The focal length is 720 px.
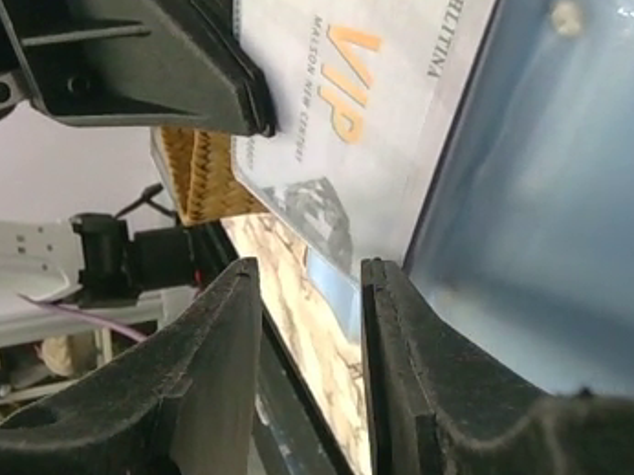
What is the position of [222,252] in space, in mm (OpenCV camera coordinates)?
(-90, 13, 695)

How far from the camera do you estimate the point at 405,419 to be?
7.2 cm

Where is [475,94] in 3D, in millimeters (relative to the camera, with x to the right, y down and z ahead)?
(25, -23, 111)

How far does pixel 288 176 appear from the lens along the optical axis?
0.164 m

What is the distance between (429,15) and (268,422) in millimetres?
514

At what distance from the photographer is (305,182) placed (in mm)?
160

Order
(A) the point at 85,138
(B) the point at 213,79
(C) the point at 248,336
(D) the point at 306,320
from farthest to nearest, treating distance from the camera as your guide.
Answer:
(A) the point at 85,138 > (D) the point at 306,320 > (B) the point at 213,79 > (C) the point at 248,336

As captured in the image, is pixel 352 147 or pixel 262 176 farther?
pixel 262 176

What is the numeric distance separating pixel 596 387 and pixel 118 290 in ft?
2.039

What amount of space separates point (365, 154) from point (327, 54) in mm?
20

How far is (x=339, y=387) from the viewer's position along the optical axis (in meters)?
0.426

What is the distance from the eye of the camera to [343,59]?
0.422 ft

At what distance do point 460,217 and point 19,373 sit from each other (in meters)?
2.975

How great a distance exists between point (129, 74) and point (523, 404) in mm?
141

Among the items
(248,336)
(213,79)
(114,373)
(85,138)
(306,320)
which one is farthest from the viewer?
(85,138)

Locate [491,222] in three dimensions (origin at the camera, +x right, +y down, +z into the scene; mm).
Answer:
(31, -3, 125)

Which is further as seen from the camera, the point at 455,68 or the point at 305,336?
the point at 305,336

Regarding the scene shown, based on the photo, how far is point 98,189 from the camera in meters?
1.002

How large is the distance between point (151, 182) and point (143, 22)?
0.882 metres

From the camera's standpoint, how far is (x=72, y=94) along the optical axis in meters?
0.197

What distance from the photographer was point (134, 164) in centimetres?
100.1

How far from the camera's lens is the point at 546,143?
0.366 ft

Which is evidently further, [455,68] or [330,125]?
[330,125]
